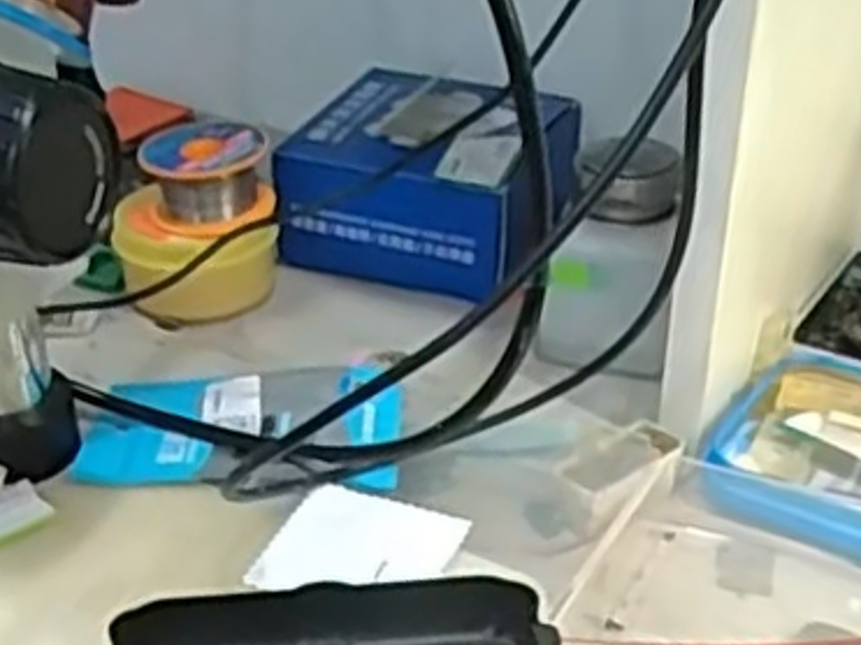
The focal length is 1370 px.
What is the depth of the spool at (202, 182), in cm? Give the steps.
Edge pixels: (136, 160), (267, 160)
True size ≈ 5.7 cm
Size in pixels = 267 - 136 = 131 px
Depth = focal length · true size / size in pixels = 1370 · 5.7 / 131 = 59.6 cm
